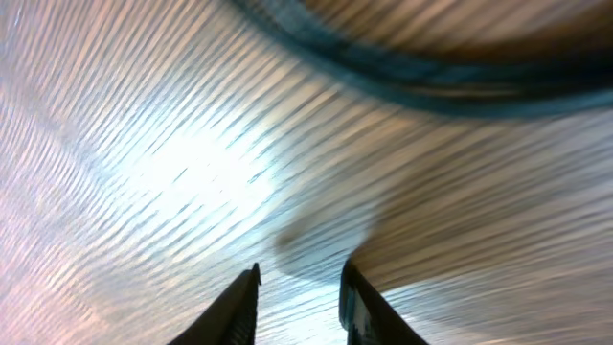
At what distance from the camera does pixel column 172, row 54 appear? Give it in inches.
3.4 inches

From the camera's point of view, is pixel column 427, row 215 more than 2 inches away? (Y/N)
Y

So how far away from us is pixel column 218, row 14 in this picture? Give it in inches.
3.0 inches

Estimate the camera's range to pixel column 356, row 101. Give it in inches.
2.9 inches

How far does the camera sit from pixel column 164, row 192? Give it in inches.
4.2 inches

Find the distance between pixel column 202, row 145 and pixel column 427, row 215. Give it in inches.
2.6 inches

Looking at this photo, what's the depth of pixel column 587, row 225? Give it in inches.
2.7 inches

